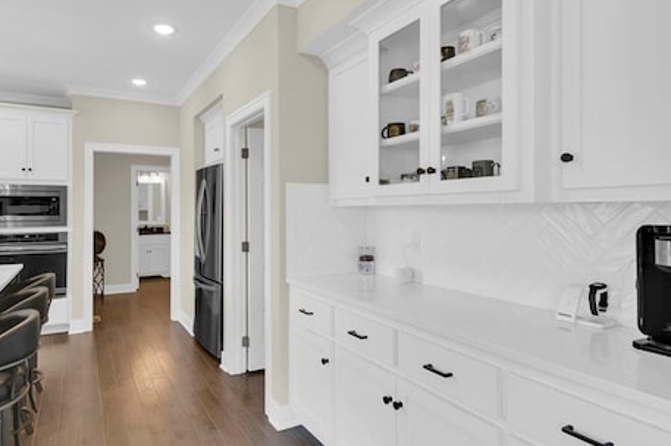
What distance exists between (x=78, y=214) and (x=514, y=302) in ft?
14.9

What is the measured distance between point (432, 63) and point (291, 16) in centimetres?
126

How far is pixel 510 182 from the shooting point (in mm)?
1691

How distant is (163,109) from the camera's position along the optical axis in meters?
5.20

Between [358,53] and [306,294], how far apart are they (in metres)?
1.46

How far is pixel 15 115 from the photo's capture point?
4380mm

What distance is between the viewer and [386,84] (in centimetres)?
232

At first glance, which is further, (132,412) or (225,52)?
(225,52)

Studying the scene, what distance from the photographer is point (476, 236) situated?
2284 mm

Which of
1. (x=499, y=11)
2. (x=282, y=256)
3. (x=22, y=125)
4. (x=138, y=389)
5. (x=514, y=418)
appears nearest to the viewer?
(x=514, y=418)

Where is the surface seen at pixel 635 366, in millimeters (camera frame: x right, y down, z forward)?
(791, 379, 1310)

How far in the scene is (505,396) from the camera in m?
1.47

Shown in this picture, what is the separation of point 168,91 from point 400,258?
3.66m

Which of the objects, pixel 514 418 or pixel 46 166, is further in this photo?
pixel 46 166

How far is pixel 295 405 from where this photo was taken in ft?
9.11

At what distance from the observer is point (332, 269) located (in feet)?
9.54

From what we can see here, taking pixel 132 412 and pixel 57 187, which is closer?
pixel 132 412

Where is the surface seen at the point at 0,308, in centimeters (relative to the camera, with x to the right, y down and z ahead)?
(-217, 56, 269)

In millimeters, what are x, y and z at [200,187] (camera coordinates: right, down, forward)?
(-1362, -363, 4317)

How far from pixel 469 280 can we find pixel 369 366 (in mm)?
665

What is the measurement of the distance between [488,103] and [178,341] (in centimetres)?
393

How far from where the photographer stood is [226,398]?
3229mm

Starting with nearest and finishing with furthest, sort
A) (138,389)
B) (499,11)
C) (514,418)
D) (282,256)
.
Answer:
1. (514,418)
2. (499,11)
3. (282,256)
4. (138,389)
